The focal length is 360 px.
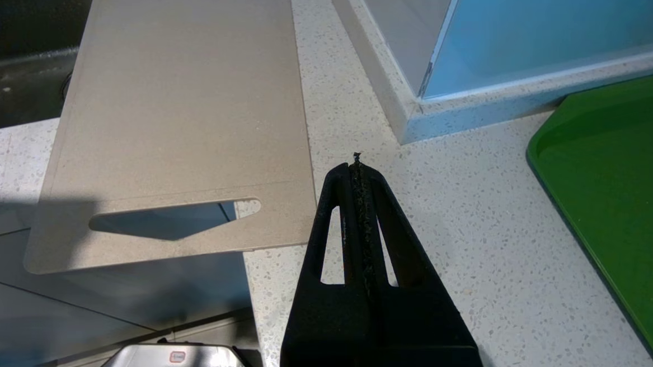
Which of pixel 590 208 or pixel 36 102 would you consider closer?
pixel 590 208

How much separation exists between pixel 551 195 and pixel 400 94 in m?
0.163

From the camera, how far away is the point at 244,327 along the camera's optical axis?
1064mm

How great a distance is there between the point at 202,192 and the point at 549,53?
1.078ft

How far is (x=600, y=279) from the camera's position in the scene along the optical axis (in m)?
0.291

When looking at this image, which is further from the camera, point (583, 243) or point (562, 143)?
point (562, 143)

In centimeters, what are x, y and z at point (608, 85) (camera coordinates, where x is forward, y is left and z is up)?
(35.5, -27.9, 9.8)

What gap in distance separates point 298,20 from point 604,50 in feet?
1.032

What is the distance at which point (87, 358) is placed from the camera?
0.977m

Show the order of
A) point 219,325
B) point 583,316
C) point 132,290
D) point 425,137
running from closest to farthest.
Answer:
point 583,316 < point 425,137 < point 132,290 < point 219,325

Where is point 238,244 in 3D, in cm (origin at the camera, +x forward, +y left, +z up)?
(30.2, 7.5, -5.2)

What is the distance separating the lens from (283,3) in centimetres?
44.0

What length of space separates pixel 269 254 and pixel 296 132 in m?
0.123

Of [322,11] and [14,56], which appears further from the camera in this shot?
[14,56]

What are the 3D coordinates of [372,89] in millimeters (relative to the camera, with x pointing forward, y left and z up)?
(378, -49, 99)

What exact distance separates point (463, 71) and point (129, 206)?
312 mm

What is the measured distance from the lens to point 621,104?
345 millimetres

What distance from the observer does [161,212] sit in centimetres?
31.9

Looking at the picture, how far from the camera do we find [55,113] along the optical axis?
62.3 cm

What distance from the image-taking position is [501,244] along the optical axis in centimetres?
30.4

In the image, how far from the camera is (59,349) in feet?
2.778

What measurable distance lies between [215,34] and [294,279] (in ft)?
0.976

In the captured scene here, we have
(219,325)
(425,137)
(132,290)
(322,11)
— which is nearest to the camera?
(425,137)
